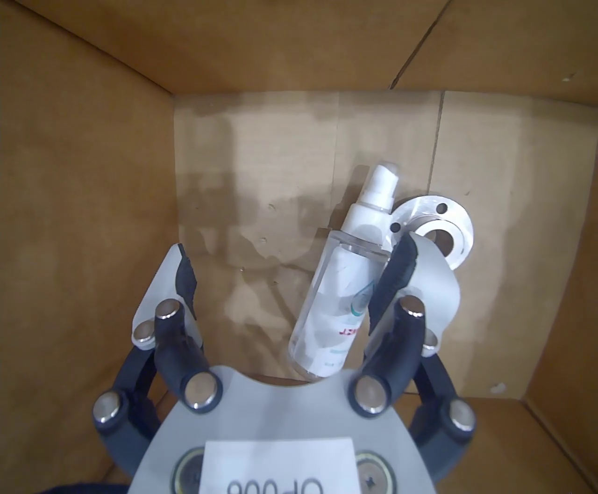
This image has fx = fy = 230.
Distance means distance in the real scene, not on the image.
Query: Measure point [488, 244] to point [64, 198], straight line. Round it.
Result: 24 centimeters
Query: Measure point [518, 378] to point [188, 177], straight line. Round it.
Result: 30 centimeters
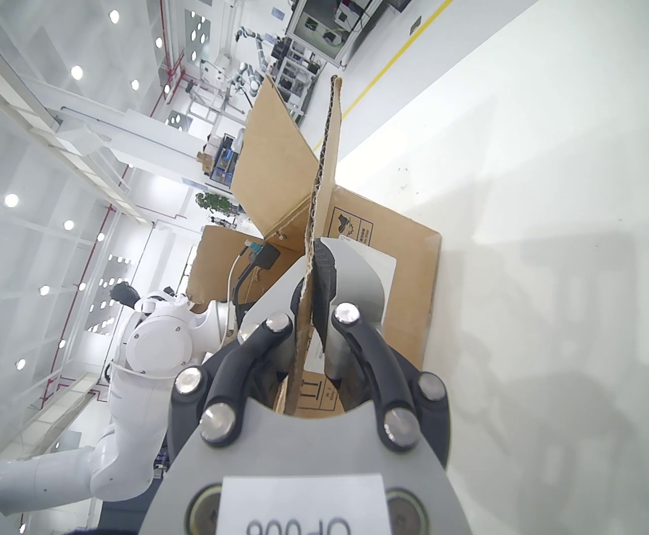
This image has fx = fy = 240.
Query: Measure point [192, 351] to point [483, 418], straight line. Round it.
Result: 32 centimeters
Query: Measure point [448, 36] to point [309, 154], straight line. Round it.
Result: 183 centimeters
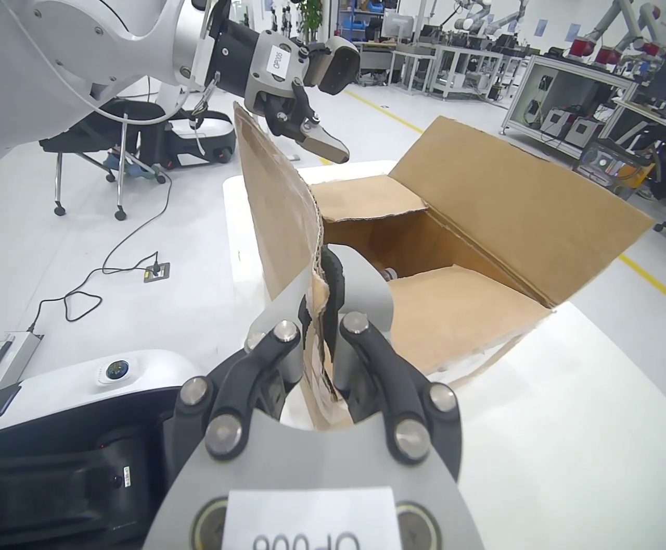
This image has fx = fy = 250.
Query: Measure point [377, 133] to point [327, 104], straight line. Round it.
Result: 128 centimeters
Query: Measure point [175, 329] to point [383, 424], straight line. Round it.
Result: 120 centimeters
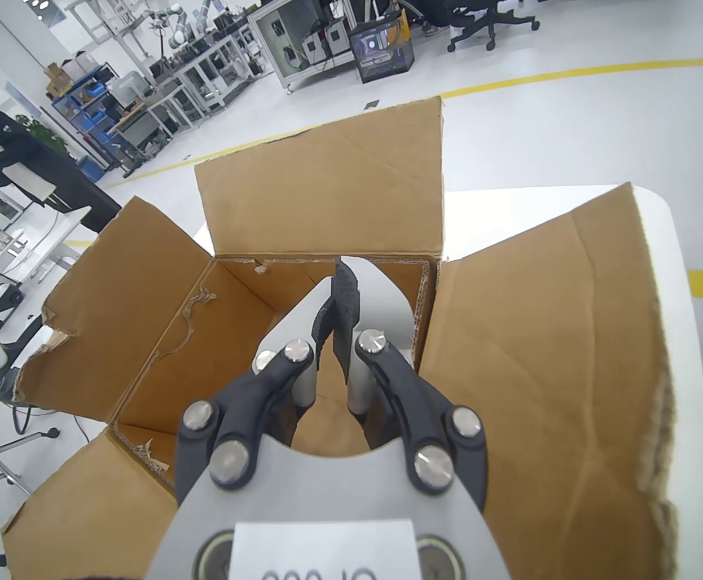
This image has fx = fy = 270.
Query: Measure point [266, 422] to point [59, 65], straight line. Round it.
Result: 667 centimeters
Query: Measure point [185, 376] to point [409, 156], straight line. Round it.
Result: 37 centimeters
